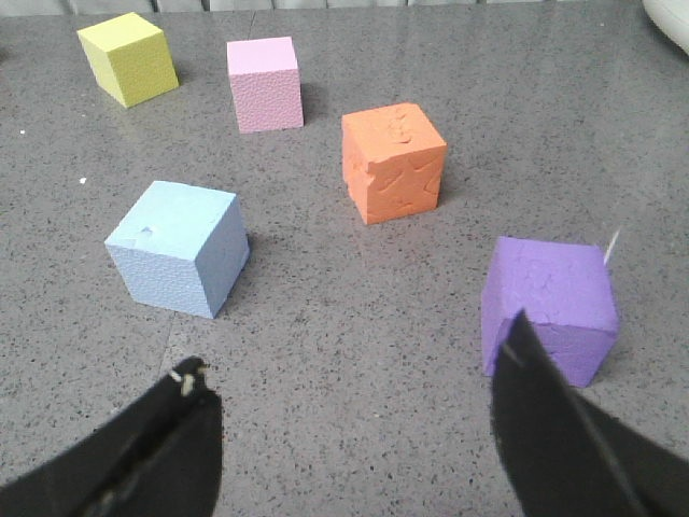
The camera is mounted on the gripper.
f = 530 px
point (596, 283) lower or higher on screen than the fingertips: higher
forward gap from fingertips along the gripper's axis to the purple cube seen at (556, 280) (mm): 168
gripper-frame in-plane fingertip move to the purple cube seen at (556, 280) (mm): right by 113 and down by 49
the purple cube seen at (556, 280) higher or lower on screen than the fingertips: higher
